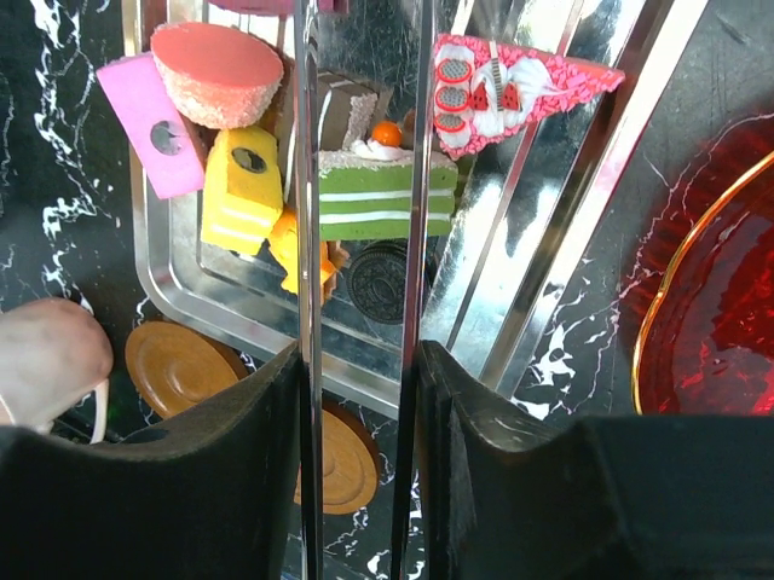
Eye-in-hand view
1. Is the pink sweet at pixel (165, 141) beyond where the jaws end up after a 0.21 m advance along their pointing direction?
No.
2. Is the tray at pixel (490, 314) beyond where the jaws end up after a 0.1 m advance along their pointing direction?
No.
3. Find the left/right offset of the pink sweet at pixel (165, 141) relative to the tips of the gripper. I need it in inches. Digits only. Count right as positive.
-4.0
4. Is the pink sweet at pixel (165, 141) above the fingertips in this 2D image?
Yes.
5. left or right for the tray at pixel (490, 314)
right
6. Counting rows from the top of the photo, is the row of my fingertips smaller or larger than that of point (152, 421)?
Smaller.
